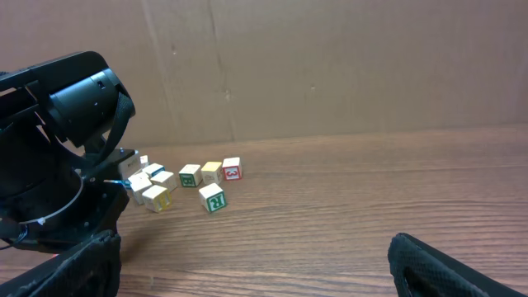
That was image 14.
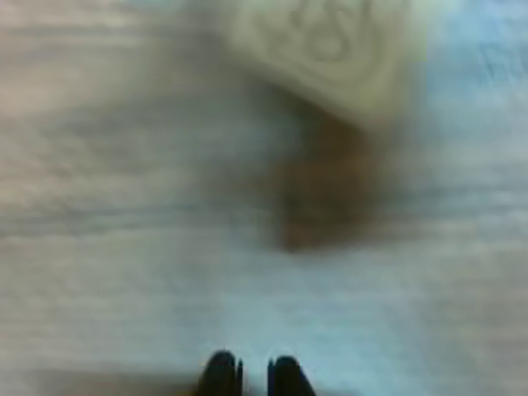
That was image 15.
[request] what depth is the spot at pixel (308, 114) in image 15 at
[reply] ~11.4cm
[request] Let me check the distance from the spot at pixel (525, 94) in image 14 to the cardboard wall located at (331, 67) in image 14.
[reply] ~37.8cm
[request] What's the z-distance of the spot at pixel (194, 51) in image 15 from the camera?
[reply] ~11.6cm
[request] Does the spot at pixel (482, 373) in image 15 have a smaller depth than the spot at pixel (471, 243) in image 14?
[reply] yes
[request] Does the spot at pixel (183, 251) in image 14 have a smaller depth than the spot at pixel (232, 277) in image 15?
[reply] no
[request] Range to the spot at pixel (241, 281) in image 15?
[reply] ~12.6cm
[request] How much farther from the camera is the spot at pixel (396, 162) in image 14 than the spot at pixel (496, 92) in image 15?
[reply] 36.5cm
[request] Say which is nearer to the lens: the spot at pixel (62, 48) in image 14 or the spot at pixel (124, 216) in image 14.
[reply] the spot at pixel (124, 216) in image 14
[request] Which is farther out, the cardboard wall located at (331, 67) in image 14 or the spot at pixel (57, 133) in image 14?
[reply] the cardboard wall located at (331, 67) in image 14
